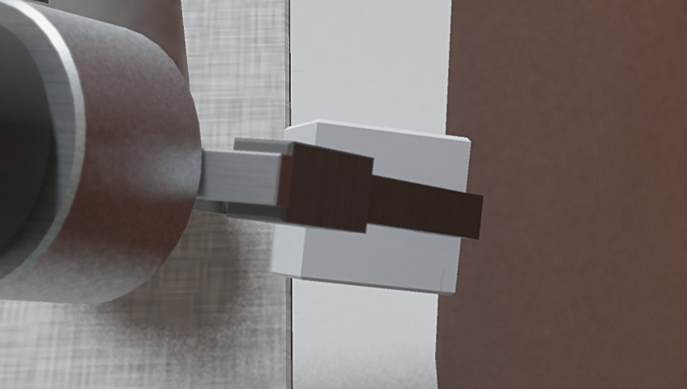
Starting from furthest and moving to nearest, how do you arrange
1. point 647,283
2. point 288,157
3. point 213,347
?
point 213,347
point 647,283
point 288,157

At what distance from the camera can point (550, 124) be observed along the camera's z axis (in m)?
0.71

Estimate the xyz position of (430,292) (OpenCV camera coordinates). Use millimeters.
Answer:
(27, 30, 513)

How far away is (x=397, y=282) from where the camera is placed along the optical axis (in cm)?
51.0

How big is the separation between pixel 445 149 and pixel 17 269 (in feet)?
0.58

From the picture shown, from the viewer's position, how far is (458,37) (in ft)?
3.86

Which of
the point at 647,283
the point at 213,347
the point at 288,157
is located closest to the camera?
the point at 288,157

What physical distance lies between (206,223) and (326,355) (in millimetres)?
832

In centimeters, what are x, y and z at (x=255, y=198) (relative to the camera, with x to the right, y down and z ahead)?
(-2.1, 0.1, 39.5)

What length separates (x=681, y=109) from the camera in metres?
0.45

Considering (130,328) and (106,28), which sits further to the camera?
(130,328)

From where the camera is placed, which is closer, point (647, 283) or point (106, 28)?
point (106, 28)

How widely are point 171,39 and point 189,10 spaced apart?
14.6cm

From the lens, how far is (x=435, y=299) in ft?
5.22

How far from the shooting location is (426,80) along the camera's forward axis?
5.927 feet

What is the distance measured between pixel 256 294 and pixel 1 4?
32.7 cm

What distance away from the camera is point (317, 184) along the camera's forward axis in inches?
16.10

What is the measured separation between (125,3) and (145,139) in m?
0.27

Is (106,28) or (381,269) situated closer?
(106,28)

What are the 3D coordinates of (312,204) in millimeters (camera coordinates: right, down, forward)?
(-8, 2, 408)

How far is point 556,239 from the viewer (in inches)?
27.69

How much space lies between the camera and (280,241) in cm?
53.7

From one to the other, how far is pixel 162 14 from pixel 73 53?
0.975 ft
